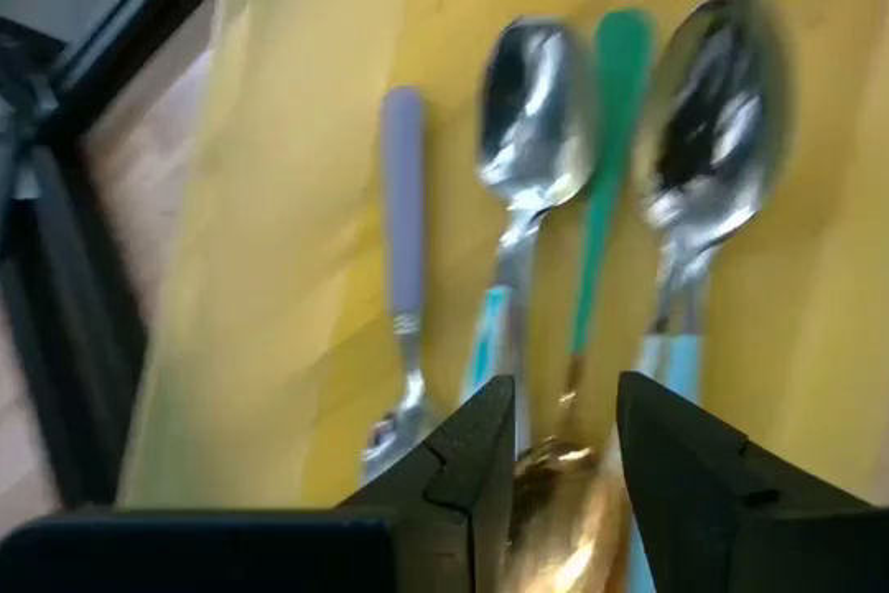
For the arm to point straight at the green handle at [611, 134], its up/down shift in the gripper's own frame is 48 mm up.
Aiming the tool tip at the lilac handle at [402, 214] without moving forward requires 52 mm to the left and 19 mm up.
The move that takes the tool tip to the spoons at [529, 114], in its own frame, is 7 mm to the left, 54 mm up and 75 mm forward.
The left/right gap between the gripper fingers and the green handle at [611, 134] measures 20 mm to the right.
The along-axis distance from the fingertips to the green handle at [611, 134] works out to 82 mm.
